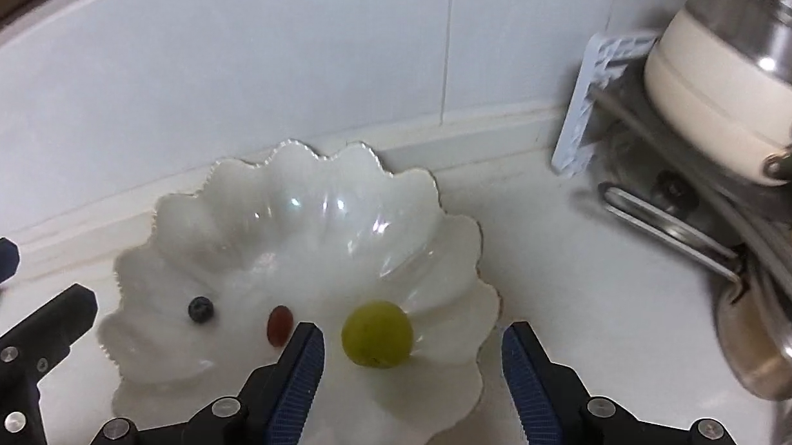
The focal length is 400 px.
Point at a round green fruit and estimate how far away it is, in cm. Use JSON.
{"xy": [376, 335], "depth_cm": 24.6}
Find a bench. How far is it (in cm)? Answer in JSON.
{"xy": [569, 244], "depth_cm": 35.6}
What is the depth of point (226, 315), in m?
0.291
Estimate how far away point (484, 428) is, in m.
0.250
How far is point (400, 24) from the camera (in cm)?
29.2
